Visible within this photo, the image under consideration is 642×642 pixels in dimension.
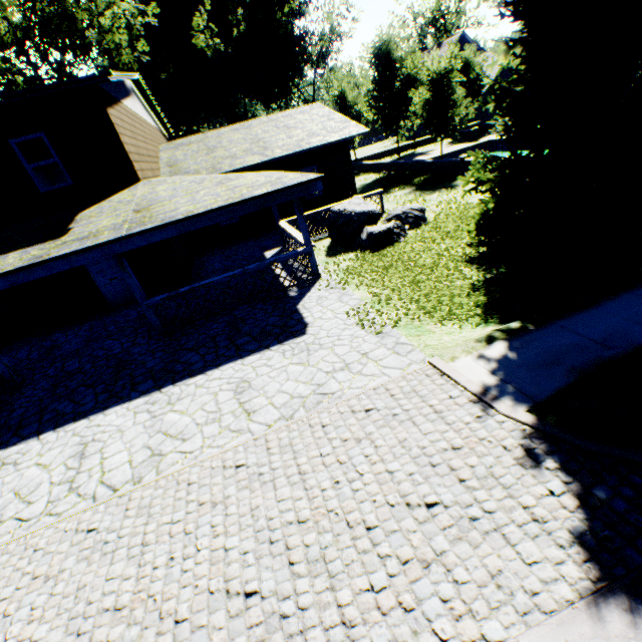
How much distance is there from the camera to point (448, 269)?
334 inches

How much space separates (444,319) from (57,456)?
789 centimetres

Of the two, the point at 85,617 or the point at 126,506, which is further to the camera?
the point at 126,506

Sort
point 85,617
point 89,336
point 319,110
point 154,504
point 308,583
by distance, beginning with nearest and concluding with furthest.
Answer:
point 308,583, point 85,617, point 154,504, point 89,336, point 319,110

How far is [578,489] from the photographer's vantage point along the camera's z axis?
3.39m

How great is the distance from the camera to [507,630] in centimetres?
265

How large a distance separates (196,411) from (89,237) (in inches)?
213

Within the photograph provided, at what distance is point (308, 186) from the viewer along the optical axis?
8.48 metres

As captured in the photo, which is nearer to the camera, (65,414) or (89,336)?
(65,414)

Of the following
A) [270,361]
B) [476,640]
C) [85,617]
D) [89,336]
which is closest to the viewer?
[476,640]

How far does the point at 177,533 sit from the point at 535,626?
386 cm

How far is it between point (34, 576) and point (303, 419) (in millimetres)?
3878

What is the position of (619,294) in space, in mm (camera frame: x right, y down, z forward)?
(5469, -487, 5883)

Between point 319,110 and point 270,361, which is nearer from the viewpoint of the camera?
point 270,361

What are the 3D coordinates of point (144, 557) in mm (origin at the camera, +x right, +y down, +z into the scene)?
(-2135, 2865, 3893)

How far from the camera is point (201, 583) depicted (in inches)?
137

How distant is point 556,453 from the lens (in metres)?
3.76

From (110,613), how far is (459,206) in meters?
14.9

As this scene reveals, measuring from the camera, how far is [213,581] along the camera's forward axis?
11.4 feet

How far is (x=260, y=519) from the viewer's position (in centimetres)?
394

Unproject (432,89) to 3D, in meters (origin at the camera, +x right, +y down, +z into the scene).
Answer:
(6.84, -14.14, 19.62)

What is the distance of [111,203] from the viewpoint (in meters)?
10.0

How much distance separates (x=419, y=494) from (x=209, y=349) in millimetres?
5998
